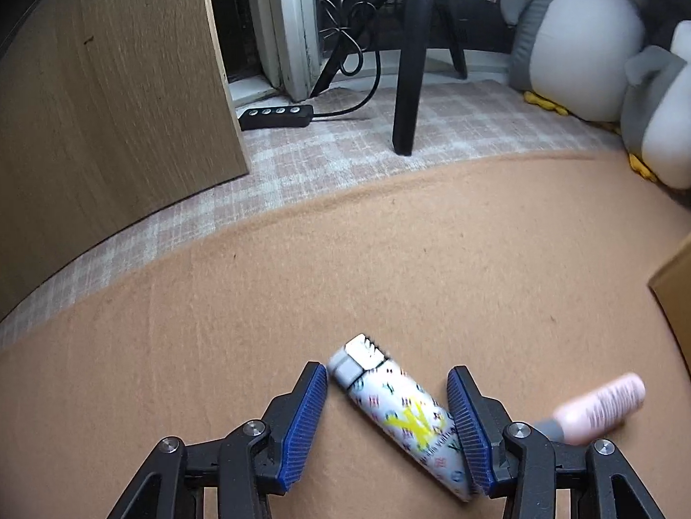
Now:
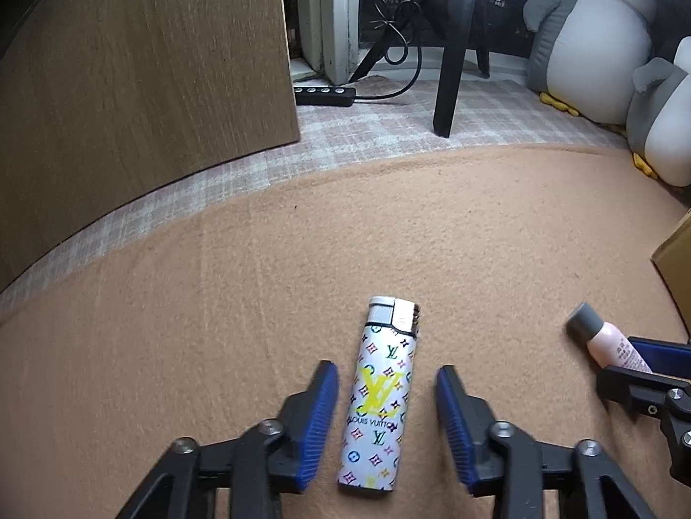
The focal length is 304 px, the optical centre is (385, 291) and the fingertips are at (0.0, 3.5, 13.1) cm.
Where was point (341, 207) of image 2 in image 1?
[279, 255]
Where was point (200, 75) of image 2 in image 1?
[138, 116]
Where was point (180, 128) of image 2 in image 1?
[129, 172]
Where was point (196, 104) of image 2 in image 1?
[140, 147]
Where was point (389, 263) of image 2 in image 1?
[324, 322]
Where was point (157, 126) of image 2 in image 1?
[107, 172]
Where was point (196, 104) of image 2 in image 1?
[139, 146]
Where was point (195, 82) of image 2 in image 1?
[135, 124]
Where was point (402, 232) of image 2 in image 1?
[342, 282]
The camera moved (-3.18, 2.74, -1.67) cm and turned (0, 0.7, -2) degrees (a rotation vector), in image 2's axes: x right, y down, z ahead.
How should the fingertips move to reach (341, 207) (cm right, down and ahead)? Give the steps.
Match in image 1: (279, 255)
Lens distortion: small
Without the rotation = (279, 255) rotated by (0, -0.7, 2) degrees = (276, 251)
Parallax in x = 276 - 341 = -65 px
Pixels from centre = 276 - 385 = -109 px
Depth = (focal length × move right - pixels from centre × move ahead) / parallax = (304 × (-3.18) - (-109) × (-1.67)) / (-65) = (-966.72 - 182.03) / (-65) = -1148.75 / (-65) = 17.7 cm
Right of the camera ≈ -2.7 cm
Down from the camera ≈ -5.1 cm
Offset = (right, down, depth) - fingertips = (-2.7, -5.1, 17.7) - (0.0, 3.5, 13.1) = (-2.7, -8.6, 4.6) cm
Between the fingers? no
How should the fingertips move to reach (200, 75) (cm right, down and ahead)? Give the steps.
Match in image 1: (138, 116)
Lens distortion: too large to triangulate
Depth ≈ 13.2 cm
Right of the camera ≈ -12.2 cm
Down from the camera ≈ -14.2 cm
Offset = (right, down, depth) - fingertips = (-12.2, -14.2, 13.2) - (0.0, 3.5, 13.1) = (-12.2, -17.7, 0.1) cm
Between the fingers? no
